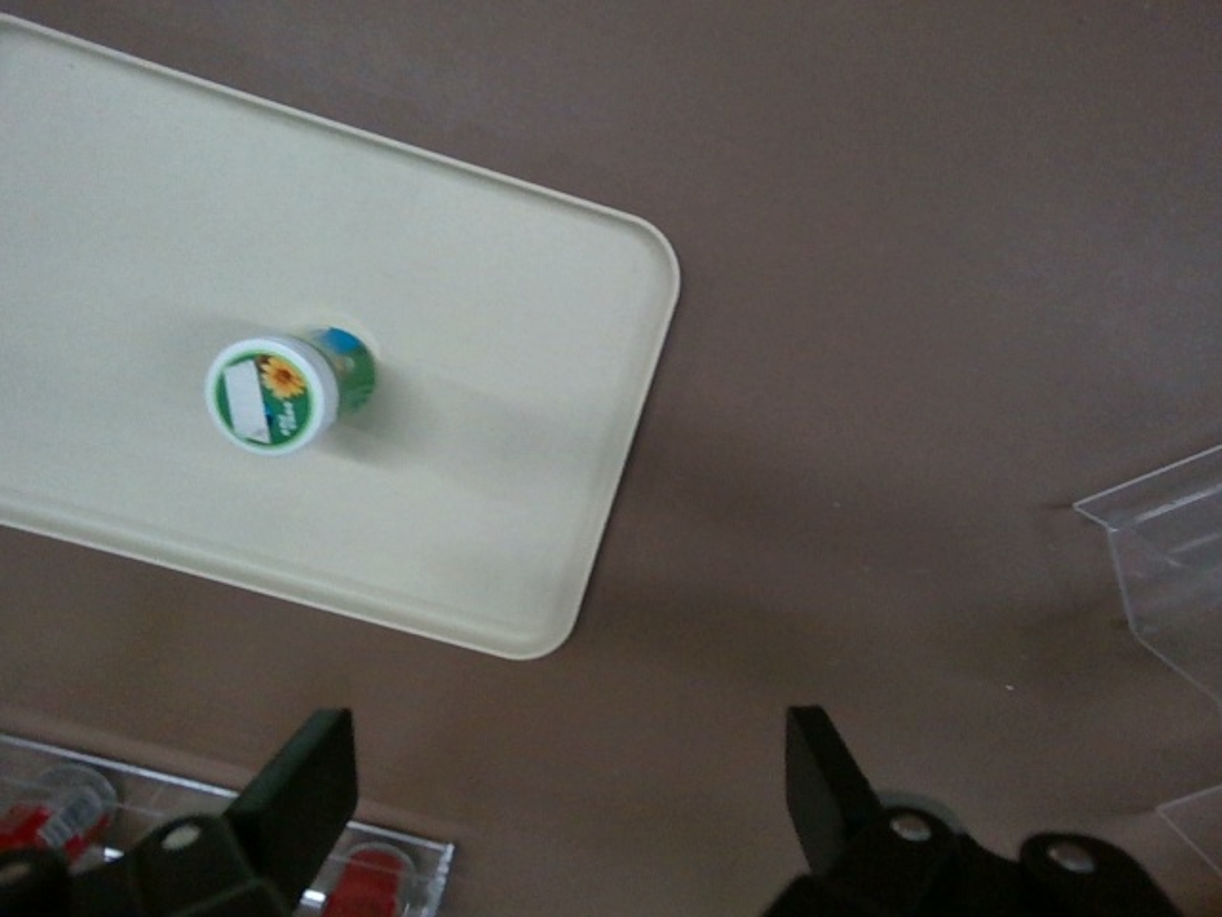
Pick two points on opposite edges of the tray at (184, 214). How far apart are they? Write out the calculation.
Real size ≈ 27.2 cm
Edges: (207, 575), (348, 128)
Size in the image = sqrt((348 - 207)^2 + (575 - 128)^2) = 469 px
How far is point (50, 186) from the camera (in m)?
0.384
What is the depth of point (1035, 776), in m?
0.490
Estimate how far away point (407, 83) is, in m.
0.375
